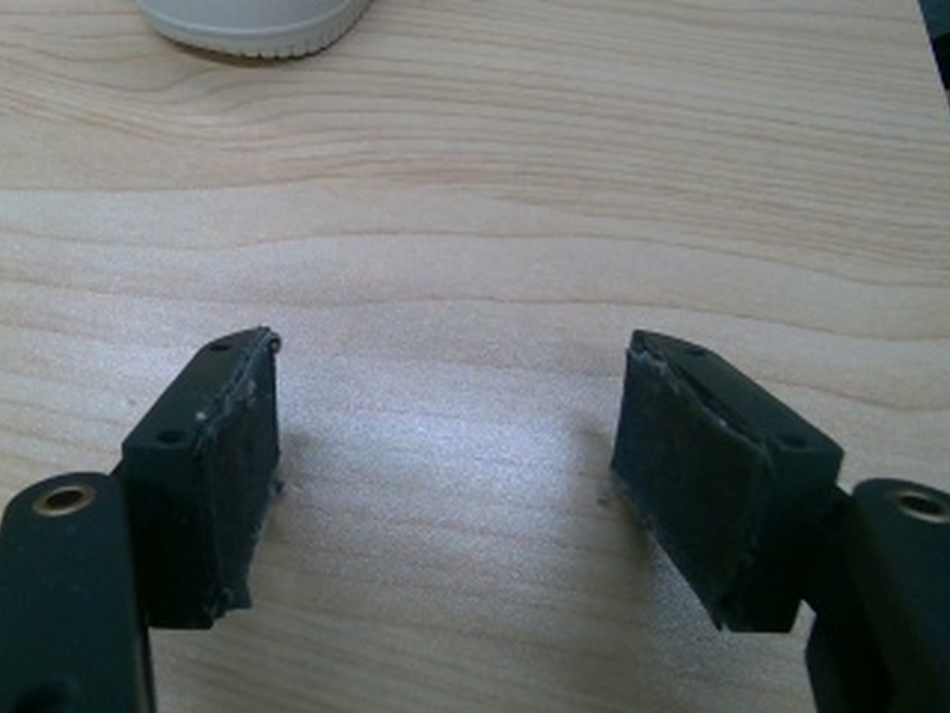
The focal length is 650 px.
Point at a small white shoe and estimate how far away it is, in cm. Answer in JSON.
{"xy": [241, 37], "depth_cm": 15.1}
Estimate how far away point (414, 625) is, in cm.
9.7
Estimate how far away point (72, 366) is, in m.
0.117
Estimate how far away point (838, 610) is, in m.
0.063
